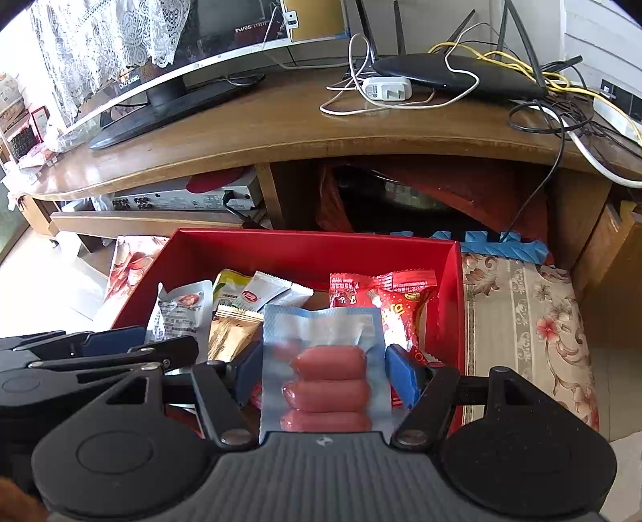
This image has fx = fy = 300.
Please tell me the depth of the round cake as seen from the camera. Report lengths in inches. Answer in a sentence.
No round cake in view, so I can't say.
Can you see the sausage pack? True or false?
true
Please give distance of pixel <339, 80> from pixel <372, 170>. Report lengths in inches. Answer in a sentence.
The estimated distance from pixel <372, 170> to pixel <339, 80> is 7.6 in.
